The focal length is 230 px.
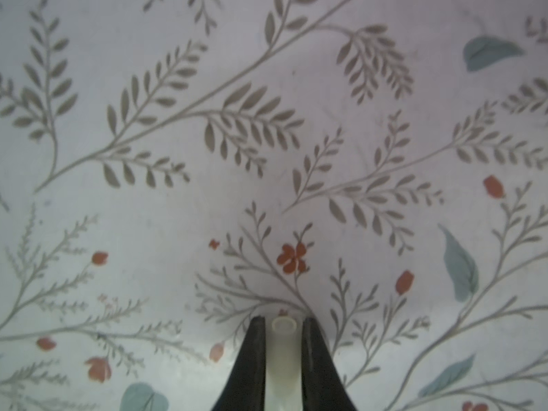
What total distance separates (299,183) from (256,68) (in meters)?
0.04

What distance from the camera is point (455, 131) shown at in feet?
0.28

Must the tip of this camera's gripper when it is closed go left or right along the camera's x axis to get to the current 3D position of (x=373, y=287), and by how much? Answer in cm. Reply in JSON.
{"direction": "right", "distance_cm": 3.8}

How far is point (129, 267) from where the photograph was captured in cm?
9.9

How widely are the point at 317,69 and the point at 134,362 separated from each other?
5.42 inches

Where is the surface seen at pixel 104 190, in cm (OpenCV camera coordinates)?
(-6.8, -0.6, 9.5)

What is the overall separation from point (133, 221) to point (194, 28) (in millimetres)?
74

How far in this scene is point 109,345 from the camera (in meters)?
0.10

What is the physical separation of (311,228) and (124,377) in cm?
10.2

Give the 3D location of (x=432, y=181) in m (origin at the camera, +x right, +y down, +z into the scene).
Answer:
(0.064, -0.009, 0.089)

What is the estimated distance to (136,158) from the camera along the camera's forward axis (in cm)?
9.3

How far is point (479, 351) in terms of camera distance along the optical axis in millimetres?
96

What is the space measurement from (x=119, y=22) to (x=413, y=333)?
0.17m

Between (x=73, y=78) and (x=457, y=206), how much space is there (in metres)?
0.16

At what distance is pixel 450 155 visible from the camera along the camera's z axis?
0.09 metres

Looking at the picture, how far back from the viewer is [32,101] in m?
0.09

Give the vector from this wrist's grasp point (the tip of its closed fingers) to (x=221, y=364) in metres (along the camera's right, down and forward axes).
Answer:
(-0.026, 0.017, 0.007)

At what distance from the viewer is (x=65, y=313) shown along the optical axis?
0.10 meters

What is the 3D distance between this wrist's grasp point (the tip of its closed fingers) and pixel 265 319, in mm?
8

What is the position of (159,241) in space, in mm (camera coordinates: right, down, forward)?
(-47, 14, 97)

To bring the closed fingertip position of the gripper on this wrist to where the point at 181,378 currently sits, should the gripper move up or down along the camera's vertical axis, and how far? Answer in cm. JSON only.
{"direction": "down", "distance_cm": 2.3}

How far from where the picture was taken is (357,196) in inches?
3.57
